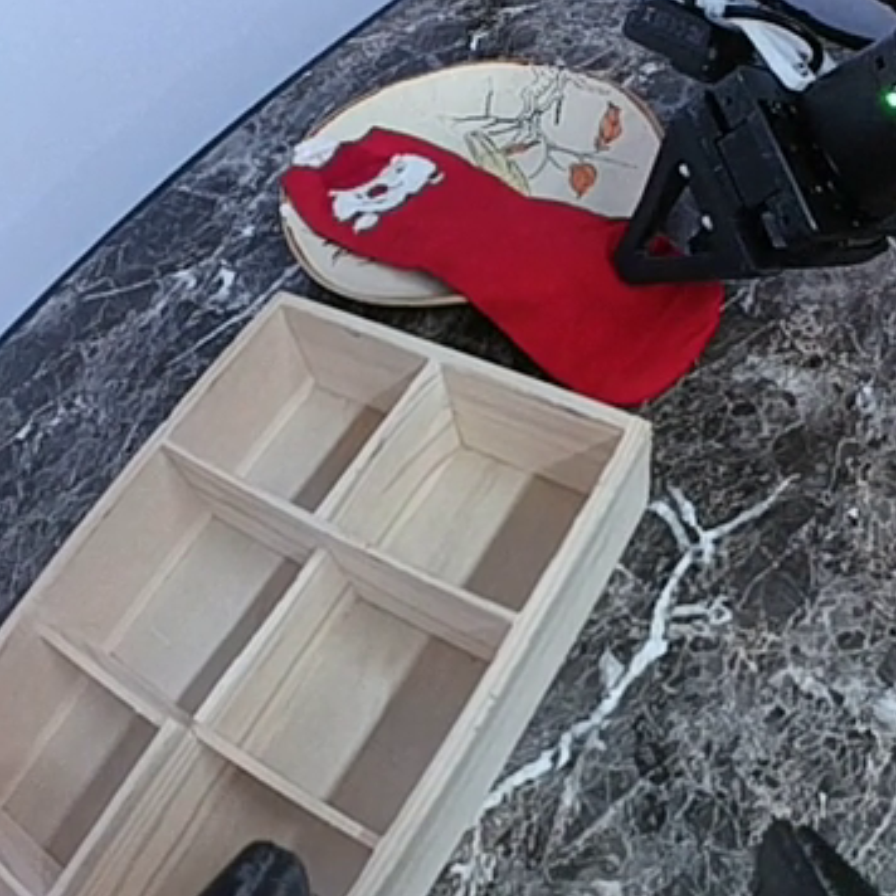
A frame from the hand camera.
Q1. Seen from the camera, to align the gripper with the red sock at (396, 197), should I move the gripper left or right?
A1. left

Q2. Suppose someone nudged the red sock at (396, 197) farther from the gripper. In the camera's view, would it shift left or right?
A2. left

